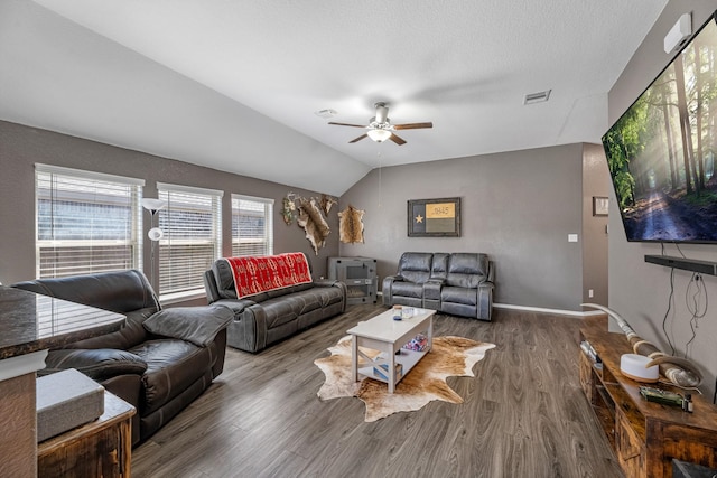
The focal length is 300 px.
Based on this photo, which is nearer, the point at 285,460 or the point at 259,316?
the point at 285,460

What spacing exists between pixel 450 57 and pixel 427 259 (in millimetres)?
3598

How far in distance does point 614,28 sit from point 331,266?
5.02 meters

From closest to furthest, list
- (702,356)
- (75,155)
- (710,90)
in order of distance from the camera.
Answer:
(710,90) < (702,356) < (75,155)

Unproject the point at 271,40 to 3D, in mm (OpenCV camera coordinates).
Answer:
(-654, -1495, 2248)

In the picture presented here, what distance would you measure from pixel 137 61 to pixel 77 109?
779 mm

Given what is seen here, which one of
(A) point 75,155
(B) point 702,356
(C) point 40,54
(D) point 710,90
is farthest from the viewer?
(A) point 75,155

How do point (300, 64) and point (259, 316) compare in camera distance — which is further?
point (259, 316)

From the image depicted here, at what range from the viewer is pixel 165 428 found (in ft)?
6.62

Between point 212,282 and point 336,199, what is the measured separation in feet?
11.9

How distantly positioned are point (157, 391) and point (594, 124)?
5.38 m

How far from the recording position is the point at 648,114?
5.78ft

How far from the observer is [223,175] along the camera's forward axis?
14.4 feet

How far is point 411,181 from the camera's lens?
600 cm

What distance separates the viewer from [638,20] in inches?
80.4

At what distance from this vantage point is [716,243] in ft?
4.52

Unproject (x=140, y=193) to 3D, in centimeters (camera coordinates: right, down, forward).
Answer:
(-252, -53, 346)

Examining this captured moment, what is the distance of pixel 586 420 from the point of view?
209 cm

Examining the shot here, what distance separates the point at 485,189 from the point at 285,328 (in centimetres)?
411

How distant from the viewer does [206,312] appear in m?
2.55

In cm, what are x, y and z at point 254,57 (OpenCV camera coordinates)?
(-86, -150, 246)

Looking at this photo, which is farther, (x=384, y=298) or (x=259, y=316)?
(x=384, y=298)

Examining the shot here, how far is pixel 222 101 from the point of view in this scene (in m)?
3.21
